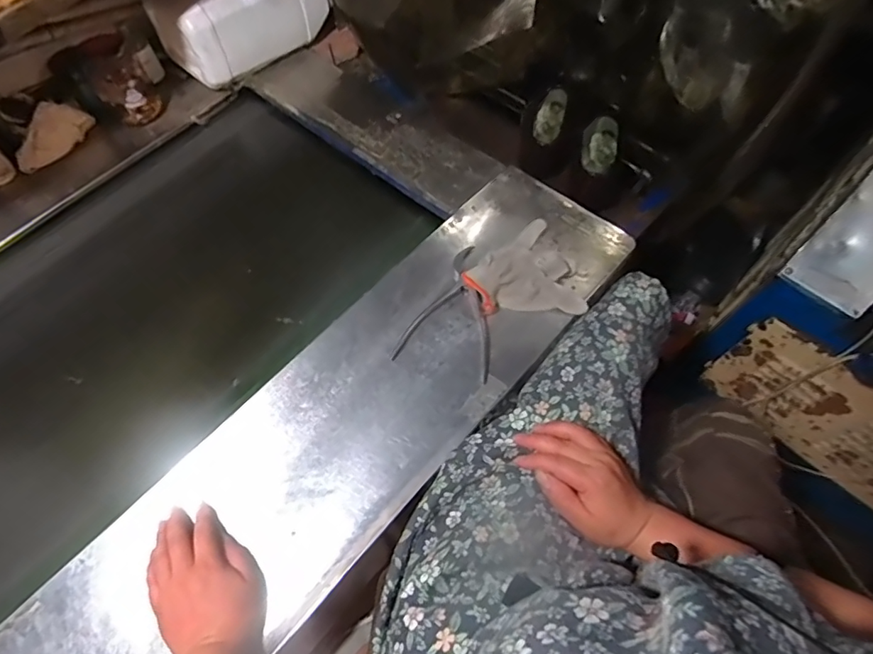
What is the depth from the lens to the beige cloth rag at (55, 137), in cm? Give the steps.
Edge pixels: (65, 103), (30, 173)
True span parallel to the image plane ≈ 12.6 cm
Span in the image = √((65 − 30)² + (173 − 103)²) = 78 px
Focal length ≈ 510 px
Depth = focal length × true span ÷ span in the image = 510 × 12.6 ÷ 78 = 82.4 cm
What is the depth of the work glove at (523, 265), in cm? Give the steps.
Edge pixels: (530, 223), (581, 314)
True span parallel to the image plane ≈ 13.7 cm
Span in the image = √((581 − 530)² + (314 − 223)²) = 104 px
Depth = focal length × true span ÷ span in the image = 510 × 13.7 ÷ 104 = 67.2 cm
